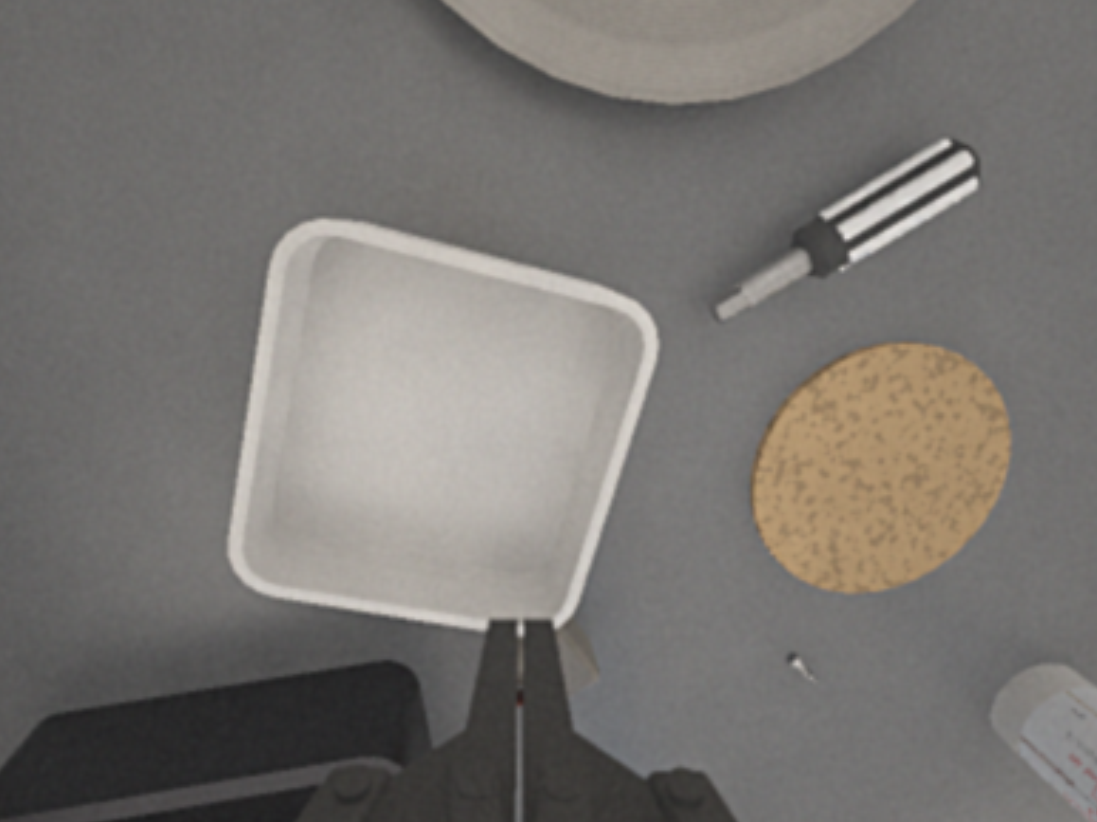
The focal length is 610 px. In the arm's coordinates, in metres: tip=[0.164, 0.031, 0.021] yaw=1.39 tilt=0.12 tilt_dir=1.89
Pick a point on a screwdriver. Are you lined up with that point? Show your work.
Screwdriver: pixel (859, 223)
Going straight down, the gripper lands at: (491, 438)
Offset right in the picture ≈ 0.113 m
Offset up in the picture ≈ 0.075 m
Picture right, in the arm's axes = (cos(yaw), sin(yaw)) = (cos(1.39), sin(1.39)) = (0.180, 0.984)
Picture up, in the arm's axes = (-sin(yaw), cos(yaw)) = (-0.984, 0.180)
Move = offset right × picture right + offset up × picture up = 0.113 × (0.180, 0.984) + 0.075 × (-0.984, 0.180) = (-0.053, 0.125) m
Goal = tip + move = (0.164, 0.031) + (-0.053, 0.125) = (0.111, 0.156) m
Length of the move = √((-0.053)² + 0.125²) = 0.136 m
Lined up (within 0.02 m)? 0.136 ≥ 0.02, so no
